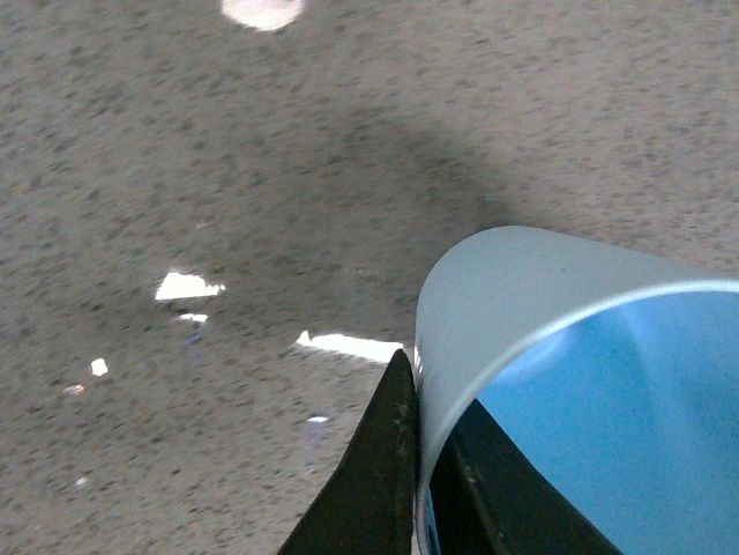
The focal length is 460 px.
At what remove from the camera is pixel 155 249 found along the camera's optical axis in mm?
143

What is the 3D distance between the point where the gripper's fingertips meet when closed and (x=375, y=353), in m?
0.07

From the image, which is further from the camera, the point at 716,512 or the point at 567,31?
the point at 567,31

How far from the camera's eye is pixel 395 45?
147 millimetres

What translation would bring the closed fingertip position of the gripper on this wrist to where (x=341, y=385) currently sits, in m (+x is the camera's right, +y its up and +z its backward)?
(-0.019, -0.015, -0.064)

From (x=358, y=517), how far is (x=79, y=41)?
0.474ft

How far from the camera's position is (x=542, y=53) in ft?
0.52

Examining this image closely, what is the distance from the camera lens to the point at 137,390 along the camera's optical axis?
0.15m

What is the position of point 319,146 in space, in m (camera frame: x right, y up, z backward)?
(-0.016, 0.044, -0.148)

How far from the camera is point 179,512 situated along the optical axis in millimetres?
160

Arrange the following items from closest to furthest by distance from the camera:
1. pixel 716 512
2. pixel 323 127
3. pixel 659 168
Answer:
pixel 716 512
pixel 323 127
pixel 659 168

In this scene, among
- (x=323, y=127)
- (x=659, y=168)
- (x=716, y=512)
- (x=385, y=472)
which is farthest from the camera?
(x=659, y=168)

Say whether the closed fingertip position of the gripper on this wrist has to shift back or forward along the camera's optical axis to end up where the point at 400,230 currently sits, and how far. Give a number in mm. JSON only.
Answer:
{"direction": "forward", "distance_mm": 57}

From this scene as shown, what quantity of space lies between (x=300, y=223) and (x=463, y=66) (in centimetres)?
7.6

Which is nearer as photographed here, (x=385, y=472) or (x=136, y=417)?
(x=385, y=472)

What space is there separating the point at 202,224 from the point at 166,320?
0.108 feet

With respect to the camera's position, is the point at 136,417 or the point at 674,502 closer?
the point at 674,502

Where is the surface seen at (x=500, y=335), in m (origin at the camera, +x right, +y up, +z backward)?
(0.021, -0.008, -0.073)

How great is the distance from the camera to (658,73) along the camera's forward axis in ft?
0.56

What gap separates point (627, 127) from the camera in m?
0.17

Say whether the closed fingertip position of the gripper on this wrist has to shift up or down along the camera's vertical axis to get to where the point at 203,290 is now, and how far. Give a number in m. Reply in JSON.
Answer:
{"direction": "up", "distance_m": 0.019}

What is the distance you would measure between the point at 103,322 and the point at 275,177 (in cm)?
7.0

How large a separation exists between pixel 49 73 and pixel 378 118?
0.10 m

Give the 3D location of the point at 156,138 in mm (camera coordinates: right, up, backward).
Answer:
(-63, 44, -137)

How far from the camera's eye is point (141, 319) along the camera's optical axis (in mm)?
146

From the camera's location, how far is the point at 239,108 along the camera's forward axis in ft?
0.46

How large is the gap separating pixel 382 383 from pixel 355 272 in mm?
76
